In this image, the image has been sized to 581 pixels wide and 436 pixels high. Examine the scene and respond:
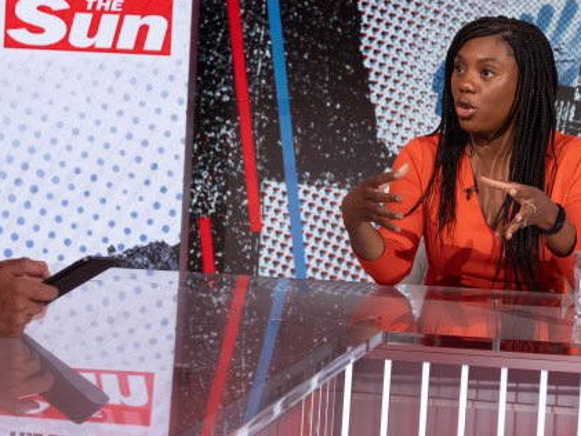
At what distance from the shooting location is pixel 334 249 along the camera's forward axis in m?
4.58

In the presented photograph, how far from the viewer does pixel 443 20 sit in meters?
4.49

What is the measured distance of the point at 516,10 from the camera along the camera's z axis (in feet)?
14.7

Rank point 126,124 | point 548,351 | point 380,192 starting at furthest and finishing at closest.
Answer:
point 126,124
point 380,192
point 548,351

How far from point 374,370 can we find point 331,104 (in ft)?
8.26

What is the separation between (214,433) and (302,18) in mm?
3397

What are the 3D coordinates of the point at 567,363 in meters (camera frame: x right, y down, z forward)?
(0.42, 0.22, 2.06)

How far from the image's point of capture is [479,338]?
2072 millimetres

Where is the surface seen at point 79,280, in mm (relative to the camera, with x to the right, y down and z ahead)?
(-343, 102, 2166)

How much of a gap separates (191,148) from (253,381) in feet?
9.47

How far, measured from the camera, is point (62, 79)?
4.15m

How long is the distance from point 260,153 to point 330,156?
0.24 meters

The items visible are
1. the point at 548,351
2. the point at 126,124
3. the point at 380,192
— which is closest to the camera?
the point at 548,351

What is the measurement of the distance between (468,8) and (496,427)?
2583 mm

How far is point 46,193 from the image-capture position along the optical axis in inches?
165

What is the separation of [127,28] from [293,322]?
2.26m

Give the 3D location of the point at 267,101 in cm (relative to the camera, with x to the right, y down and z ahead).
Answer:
(-8, -40, 456)

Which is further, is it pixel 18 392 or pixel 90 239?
pixel 90 239

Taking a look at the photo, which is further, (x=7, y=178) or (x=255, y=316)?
(x=7, y=178)

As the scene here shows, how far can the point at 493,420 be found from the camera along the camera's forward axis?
2.12m

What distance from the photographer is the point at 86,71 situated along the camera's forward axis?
415 centimetres

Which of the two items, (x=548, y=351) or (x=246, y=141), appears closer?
(x=548, y=351)

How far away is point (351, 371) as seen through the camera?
2113 millimetres
